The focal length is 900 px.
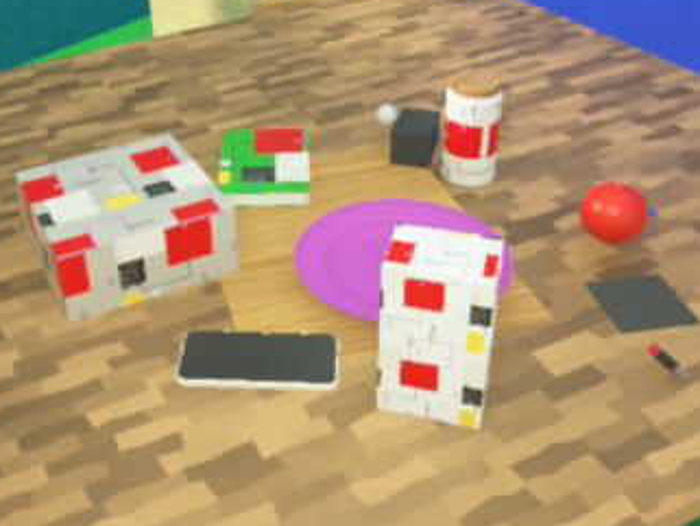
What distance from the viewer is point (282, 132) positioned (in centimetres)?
125.2

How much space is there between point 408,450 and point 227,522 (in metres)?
0.17

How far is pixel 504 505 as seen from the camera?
30.45 inches

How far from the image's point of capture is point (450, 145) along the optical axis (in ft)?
3.76

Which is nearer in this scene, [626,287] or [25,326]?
[25,326]

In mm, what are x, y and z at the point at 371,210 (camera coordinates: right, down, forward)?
(25, -63, 1098)

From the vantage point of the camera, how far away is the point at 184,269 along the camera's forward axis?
0.98 m

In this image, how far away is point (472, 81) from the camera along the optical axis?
1106mm

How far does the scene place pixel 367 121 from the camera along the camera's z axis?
4.342 feet

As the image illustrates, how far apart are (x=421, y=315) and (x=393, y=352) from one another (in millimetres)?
51

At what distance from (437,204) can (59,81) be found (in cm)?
70.9

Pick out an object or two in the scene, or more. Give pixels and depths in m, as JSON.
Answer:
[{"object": "jar", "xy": [472, 127], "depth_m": 1.117}, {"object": "tile", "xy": [642, 304], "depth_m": 0.986}, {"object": "block", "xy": [415, 138], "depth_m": 1.189}, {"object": "phone", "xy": [258, 361], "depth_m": 0.888}]

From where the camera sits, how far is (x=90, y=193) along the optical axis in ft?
3.24

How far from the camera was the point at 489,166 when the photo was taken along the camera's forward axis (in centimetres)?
115.9

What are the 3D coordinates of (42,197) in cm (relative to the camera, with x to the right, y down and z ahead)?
(-34.4, -7.2, 97.9)

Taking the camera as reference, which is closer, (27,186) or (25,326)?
(25,326)

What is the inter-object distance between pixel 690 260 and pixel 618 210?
97mm
